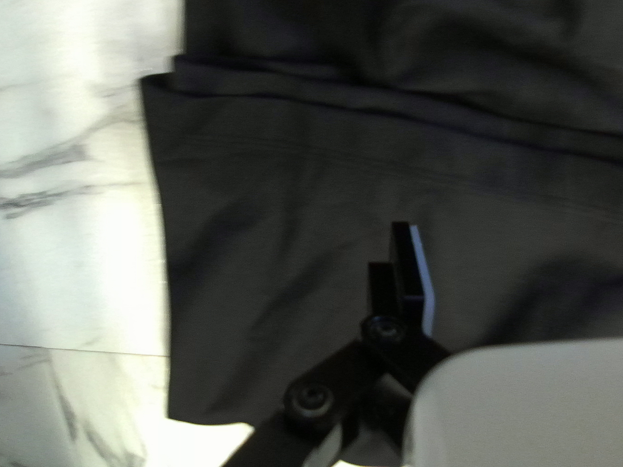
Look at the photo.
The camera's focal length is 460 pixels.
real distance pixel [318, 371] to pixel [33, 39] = 10.0 in
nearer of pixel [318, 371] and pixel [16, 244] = pixel [318, 371]
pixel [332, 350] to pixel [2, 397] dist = 10.2 in
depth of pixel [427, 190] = 8.3 in
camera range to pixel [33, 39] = 10.3 in
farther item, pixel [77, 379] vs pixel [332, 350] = pixel [77, 379]
